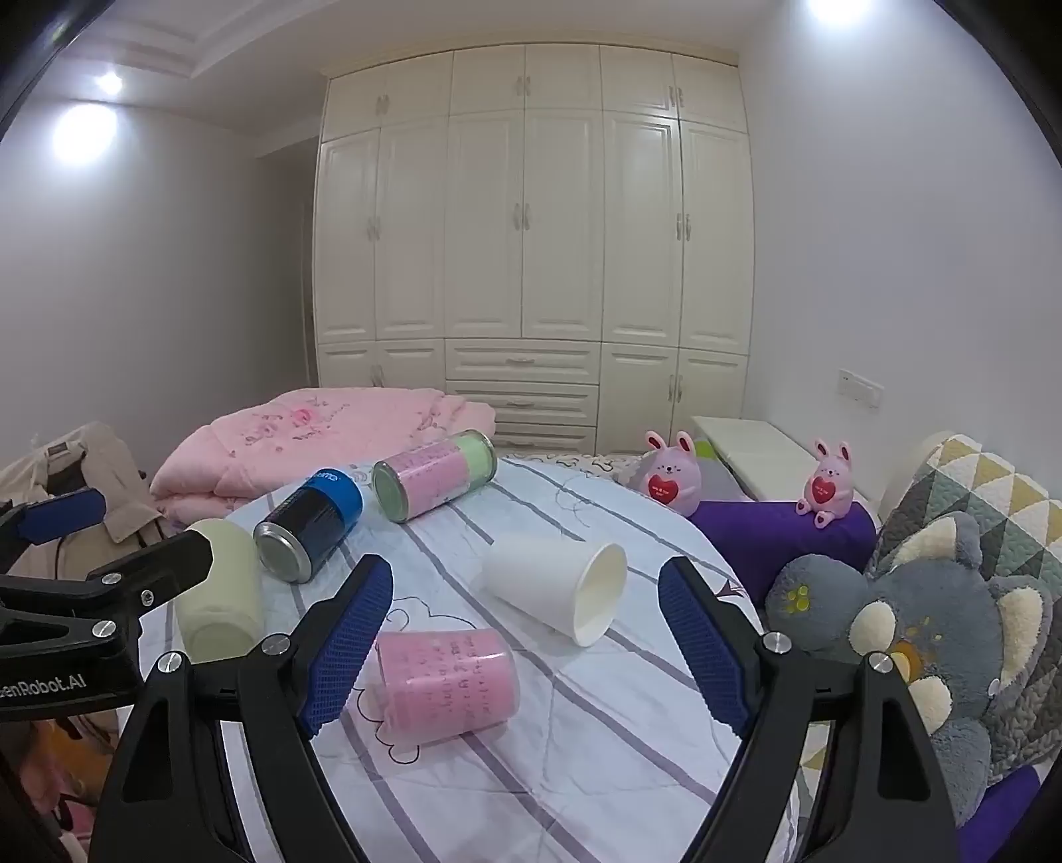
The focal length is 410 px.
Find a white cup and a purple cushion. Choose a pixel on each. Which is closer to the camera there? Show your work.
White cup: pixel (565, 582), depth ~ 24.4 cm
Purple cushion: pixel (757, 538), depth ~ 64.5 cm
Compare the depths: 24.4 < 64.5
Closer: white cup
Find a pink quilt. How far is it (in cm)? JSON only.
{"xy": [256, 451], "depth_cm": 94.0}
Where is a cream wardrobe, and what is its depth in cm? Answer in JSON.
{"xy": [532, 223], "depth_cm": 177.8}
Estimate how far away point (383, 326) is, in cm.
203.6
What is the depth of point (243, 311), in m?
2.511
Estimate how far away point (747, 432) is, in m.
1.505
